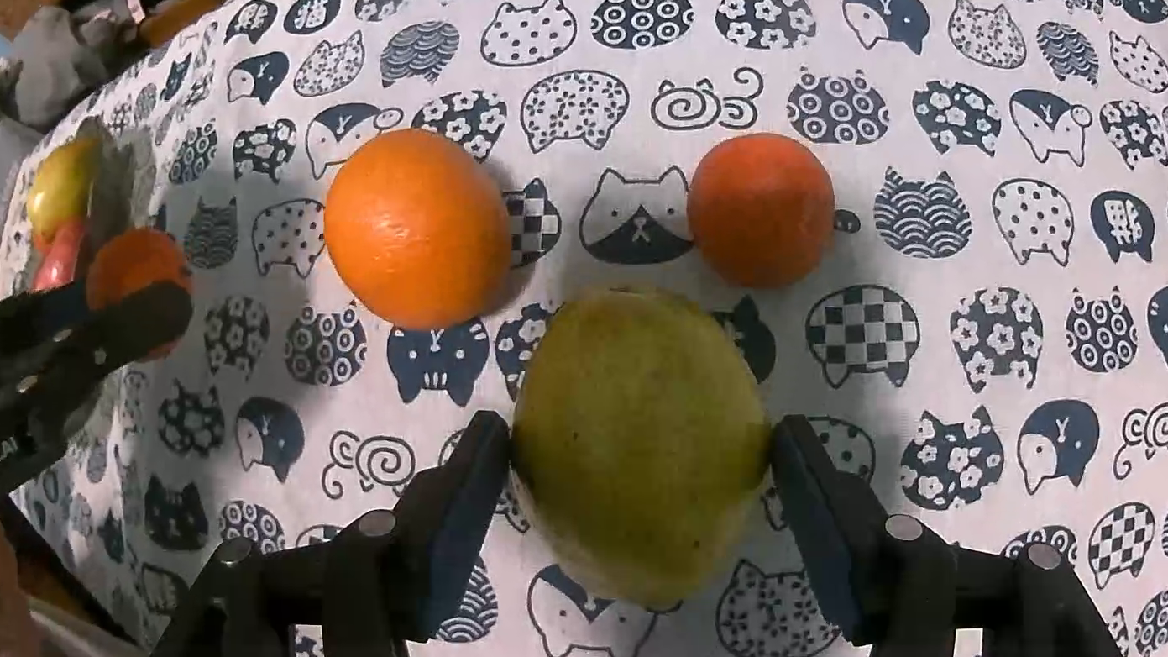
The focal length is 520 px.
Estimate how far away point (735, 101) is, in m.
0.18
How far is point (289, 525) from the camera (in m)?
0.16
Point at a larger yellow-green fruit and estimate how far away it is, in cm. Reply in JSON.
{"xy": [642, 432], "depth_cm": 9.5}
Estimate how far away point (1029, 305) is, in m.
0.15
